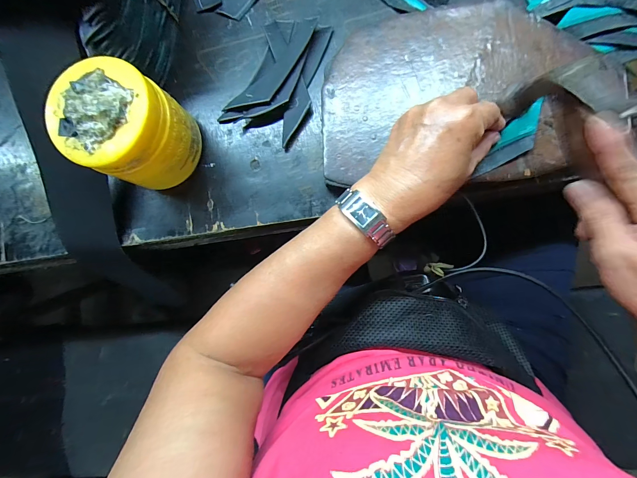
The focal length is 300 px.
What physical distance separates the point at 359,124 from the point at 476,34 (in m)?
0.14

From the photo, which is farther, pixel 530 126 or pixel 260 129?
pixel 260 129

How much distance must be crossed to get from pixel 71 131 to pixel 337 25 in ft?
0.90

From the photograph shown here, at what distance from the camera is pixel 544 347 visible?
1.224 ft

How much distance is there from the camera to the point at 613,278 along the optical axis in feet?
0.72

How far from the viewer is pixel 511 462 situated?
6.43 inches

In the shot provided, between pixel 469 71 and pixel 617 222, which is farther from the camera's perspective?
pixel 469 71

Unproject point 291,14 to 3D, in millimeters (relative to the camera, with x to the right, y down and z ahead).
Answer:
(-29, -247, 324)

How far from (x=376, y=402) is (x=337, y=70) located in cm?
29.9

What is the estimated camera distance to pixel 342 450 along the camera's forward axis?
174 millimetres

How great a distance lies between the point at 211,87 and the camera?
33.1 centimetres

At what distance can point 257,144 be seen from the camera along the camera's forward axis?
32.2 centimetres

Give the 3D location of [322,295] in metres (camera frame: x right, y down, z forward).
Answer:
(0.003, 0.048, 0.250)

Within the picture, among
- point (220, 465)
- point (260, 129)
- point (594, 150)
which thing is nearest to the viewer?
point (220, 465)

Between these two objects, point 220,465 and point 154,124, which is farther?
point 154,124

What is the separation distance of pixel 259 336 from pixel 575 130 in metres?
0.29

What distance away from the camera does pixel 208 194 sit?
0.33m

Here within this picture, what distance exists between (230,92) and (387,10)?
19.0 cm

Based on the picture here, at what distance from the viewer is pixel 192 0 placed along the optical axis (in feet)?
1.10

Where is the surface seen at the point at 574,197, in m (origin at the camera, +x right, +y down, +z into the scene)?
(0.205, -0.033, 0.236)

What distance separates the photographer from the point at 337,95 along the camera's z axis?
0.30 metres

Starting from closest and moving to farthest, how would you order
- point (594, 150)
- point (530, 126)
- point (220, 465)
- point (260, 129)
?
point (220, 465), point (594, 150), point (530, 126), point (260, 129)

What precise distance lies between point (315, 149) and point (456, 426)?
0.873 ft
